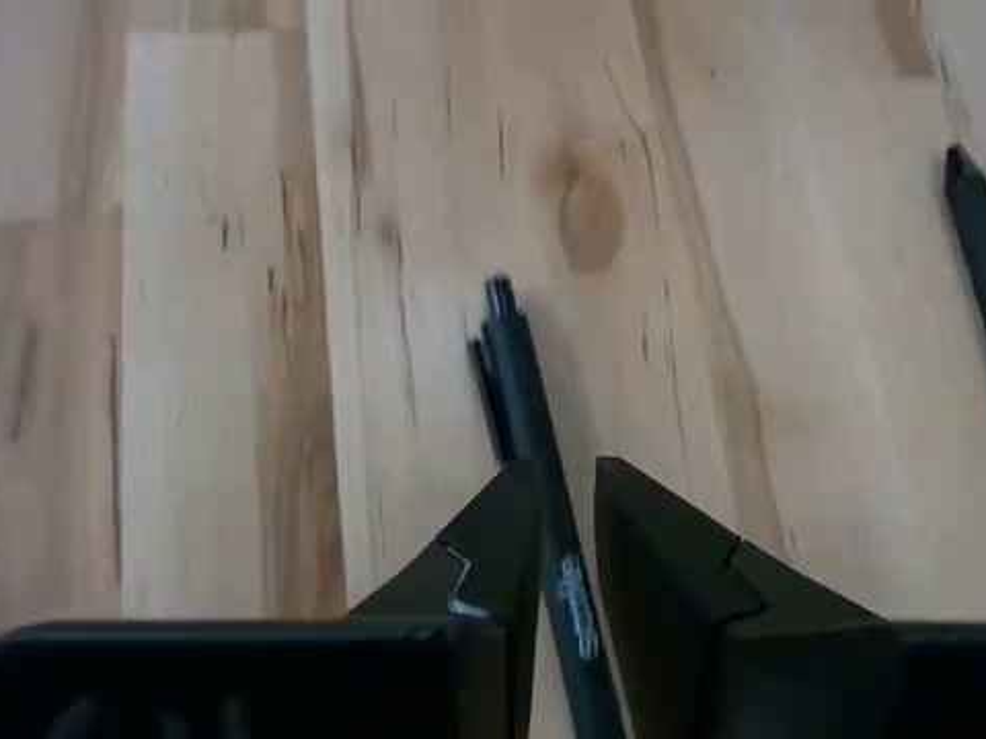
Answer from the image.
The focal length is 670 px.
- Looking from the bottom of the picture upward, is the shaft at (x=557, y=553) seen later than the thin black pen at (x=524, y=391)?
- No
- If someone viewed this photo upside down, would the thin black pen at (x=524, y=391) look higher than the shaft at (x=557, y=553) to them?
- No
